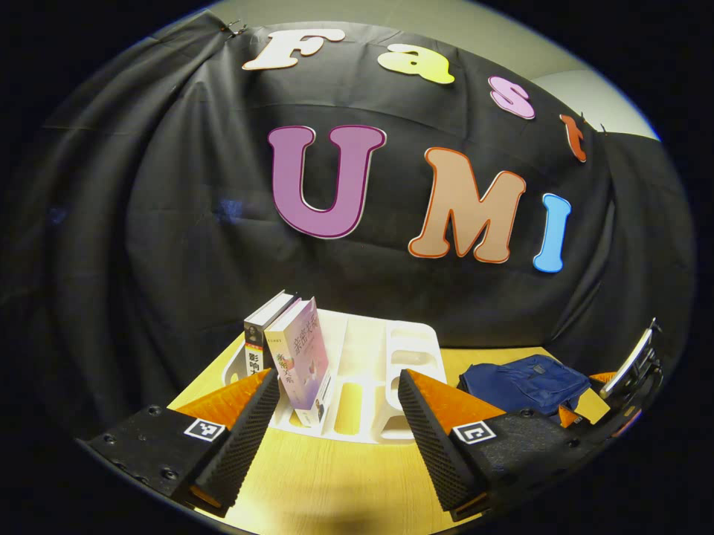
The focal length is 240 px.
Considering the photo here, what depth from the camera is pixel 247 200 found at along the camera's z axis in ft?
1.765

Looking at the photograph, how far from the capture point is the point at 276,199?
548mm

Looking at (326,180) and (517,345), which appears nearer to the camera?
(326,180)

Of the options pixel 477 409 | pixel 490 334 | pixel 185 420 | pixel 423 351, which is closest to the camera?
pixel 185 420

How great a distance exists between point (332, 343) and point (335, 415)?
0.178 meters

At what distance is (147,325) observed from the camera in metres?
0.440

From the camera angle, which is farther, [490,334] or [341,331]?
[490,334]

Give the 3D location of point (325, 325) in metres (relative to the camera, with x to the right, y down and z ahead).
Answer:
(-0.065, 0.137, 0.480)

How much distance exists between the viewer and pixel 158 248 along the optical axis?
439 millimetres

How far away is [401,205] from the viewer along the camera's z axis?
550mm

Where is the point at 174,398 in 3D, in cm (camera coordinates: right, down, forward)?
(-55.1, 45.6, 45.5)

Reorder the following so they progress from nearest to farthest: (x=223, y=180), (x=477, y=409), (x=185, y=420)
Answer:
(x=185, y=420) < (x=477, y=409) < (x=223, y=180)

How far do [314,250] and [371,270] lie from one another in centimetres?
16.0

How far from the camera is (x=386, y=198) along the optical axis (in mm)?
544

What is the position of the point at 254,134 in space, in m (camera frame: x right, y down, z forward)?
(-0.257, -0.394, 0.482)

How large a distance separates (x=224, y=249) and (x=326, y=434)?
553mm

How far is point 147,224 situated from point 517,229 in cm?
99.1

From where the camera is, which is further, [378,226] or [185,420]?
[378,226]

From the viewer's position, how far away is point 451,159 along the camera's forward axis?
1.664ft

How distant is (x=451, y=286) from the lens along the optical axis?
0.638 m

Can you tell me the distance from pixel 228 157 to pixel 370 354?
649 millimetres

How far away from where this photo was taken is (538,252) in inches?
23.58

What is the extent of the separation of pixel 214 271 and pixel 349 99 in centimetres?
63.3
